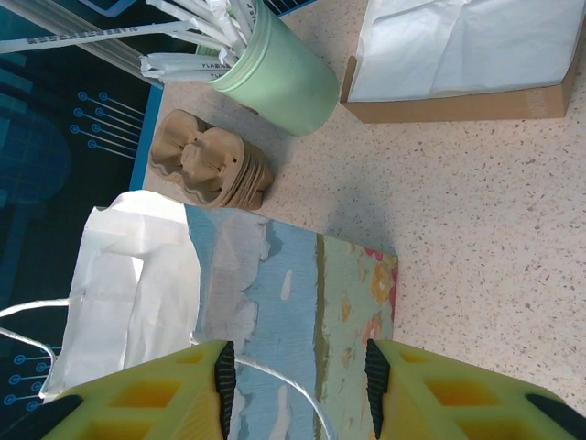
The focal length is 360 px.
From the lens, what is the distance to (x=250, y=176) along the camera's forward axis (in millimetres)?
460

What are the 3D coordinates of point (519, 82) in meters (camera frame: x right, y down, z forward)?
(0.189, -0.119, 0.297)

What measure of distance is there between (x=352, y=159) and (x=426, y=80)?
0.12 m

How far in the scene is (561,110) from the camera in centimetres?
30.3

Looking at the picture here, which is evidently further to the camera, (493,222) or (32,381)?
(32,381)

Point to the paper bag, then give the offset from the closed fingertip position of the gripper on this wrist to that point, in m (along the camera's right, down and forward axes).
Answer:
[302, 284], offset (0.004, 0.008, 0.160)

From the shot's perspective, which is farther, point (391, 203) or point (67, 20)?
point (67, 20)

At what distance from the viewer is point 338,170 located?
1.494ft

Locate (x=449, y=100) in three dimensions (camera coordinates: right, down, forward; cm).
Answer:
(14.5, -11.5, 33.4)

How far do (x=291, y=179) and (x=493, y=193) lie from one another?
256 millimetres

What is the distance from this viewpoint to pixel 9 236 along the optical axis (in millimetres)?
660

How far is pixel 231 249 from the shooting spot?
20.8 cm

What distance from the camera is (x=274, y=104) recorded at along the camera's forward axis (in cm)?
43.8

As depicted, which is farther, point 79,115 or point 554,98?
point 79,115

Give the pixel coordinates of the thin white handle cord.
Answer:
(296, 385)

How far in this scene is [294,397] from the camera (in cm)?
24.0

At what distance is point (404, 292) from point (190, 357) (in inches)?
12.81

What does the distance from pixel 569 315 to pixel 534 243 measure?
63mm

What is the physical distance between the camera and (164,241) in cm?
29.8
